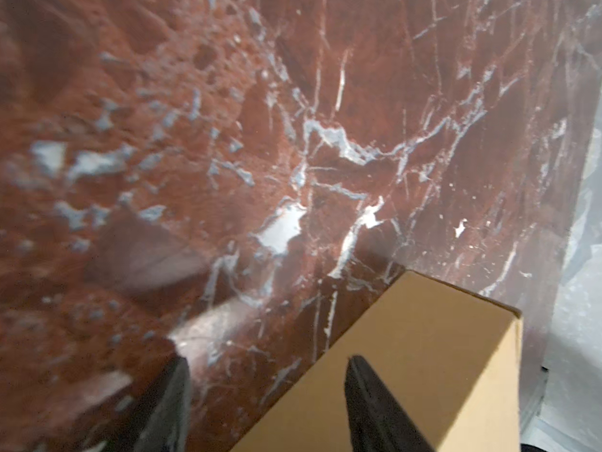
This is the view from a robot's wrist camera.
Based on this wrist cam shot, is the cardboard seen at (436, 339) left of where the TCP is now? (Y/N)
N

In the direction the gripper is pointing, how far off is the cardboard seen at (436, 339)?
Around 3.3 centimeters forward.

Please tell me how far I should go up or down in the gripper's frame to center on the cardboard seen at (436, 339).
Move 2.5 centimeters down.

